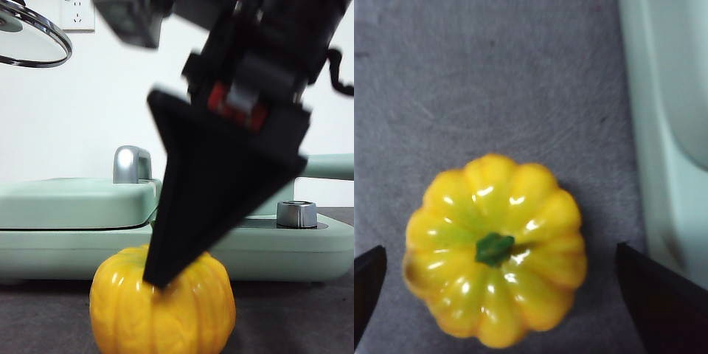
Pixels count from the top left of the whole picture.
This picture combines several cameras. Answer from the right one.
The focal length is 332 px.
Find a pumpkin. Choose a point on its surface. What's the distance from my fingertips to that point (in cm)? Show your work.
Where the fingertips would meet: pixel (503, 255), depth ≈ 12.3 cm
Pumpkin: pixel (461, 294), depth ≈ 11.8 cm
Ahead = object depth - fingertip depth = 11.8 - 12.3 = -0.5 cm
Right of the fingertips ≈ -1.5 cm
Down from the fingertips ≈ 1.2 cm
Straight-line distance = sqrt(ahead^2 + right^2 + down^2) = sqrt((-0.5)^2 + (-1.5)^2 + 1.2^2) = 2.0 cm
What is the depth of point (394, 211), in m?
0.179
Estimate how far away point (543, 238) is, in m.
0.126
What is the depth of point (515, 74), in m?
0.188
